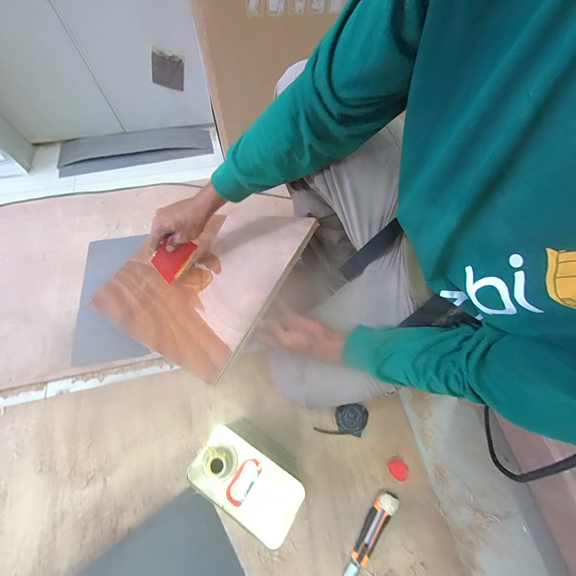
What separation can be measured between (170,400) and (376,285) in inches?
22.15

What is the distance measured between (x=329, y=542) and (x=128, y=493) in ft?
1.473

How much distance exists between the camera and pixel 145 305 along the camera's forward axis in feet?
1.938

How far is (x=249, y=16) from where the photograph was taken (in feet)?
1.952

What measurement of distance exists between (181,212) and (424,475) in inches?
30.80

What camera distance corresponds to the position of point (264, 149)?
1.332 feet

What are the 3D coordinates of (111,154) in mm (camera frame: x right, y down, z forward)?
(-643, -487, 945)

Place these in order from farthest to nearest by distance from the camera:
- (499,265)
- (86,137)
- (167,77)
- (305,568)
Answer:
1. (86,137)
2. (167,77)
3. (305,568)
4. (499,265)

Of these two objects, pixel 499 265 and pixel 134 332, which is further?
pixel 134 332

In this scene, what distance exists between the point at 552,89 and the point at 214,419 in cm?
74.0

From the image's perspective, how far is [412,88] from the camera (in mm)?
272

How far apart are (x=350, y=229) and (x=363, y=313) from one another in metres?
0.159

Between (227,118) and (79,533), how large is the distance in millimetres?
1072

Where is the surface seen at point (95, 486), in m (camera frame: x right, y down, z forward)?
(-0.426, 0.440, 0.573)

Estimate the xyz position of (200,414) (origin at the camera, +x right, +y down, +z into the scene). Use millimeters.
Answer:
(-216, 312, 636)

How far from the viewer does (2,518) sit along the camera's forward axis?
1.793 feet

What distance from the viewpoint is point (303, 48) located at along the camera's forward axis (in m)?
0.669

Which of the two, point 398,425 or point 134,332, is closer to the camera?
point 134,332

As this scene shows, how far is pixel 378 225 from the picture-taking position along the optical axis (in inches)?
18.19

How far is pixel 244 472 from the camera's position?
1.301 ft

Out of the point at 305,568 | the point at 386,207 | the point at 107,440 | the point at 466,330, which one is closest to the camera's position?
the point at 466,330

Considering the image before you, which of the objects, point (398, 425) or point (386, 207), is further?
point (398, 425)

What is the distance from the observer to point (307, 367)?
0.514 metres
